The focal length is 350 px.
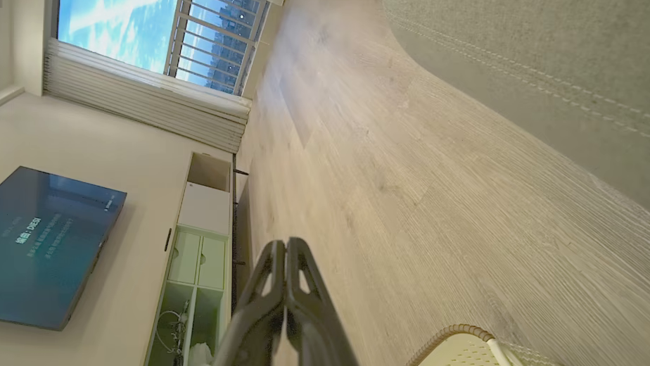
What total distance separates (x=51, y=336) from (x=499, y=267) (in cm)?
182.3

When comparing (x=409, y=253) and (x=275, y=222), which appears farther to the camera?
(x=275, y=222)

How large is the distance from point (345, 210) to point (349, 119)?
0.359m

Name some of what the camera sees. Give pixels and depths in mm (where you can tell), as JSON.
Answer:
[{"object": "wall-mounted television", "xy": [10, 250], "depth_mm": 1587}, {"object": "low cabinet", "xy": [200, 250], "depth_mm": 1840}, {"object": "bright window", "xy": [143, 17]}]

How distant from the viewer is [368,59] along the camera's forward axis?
1297 mm

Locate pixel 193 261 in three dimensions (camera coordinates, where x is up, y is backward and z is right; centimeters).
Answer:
(-41.3, -175.2, -68.6)

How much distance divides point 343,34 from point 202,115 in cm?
248.9

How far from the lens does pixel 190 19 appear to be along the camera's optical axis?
137.51 inches

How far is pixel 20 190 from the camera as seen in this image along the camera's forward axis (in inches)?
76.61

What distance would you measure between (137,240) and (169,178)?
0.896 metres

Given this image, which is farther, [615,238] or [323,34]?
[323,34]

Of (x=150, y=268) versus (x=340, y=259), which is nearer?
(x=340, y=259)

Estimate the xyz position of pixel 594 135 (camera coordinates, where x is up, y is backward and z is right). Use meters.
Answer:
(0.029, -0.234, 0.166)

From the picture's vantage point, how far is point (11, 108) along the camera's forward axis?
2836 mm

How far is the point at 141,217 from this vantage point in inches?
92.86

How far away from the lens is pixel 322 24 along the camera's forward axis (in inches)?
77.75

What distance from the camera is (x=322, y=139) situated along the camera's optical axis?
151.6cm

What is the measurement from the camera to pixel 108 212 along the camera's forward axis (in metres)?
2.127
